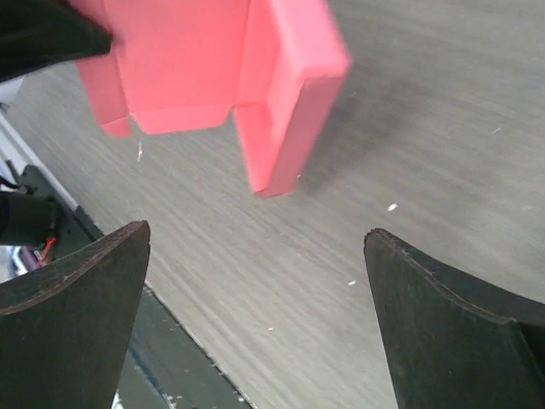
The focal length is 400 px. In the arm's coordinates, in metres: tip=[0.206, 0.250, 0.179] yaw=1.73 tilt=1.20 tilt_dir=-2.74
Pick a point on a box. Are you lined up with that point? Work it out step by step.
Box: pixel (210, 50)
Where the gripper would land if lowered vertically: (383, 260)
Offset right in the image ≈ -0.063 m
Offset up in the image ≈ 0.120 m
Image right, in the arm's axes = (cos(yaw), sin(yaw)) = (cos(1.73), sin(1.73)) = (-0.159, 0.987)
Image up, in the arm's axes = (-sin(yaw), cos(yaw)) = (-0.987, -0.159)
Move = offset right · image right + offset up · image up = -0.063 · (-0.159, 0.987) + 0.120 · (-0.987, -0.159) = (-0.108, -0.081) m
Goal = tip + move = (0.206, 0.250) + (-0.108, -0.081) = (0.098, 0.169) m
Distance to move = √((-0.108)² + (-0.081)²) = 0.135 m
Lined up (within 0.02 m)? 0.135 ≥ 0.02, so no
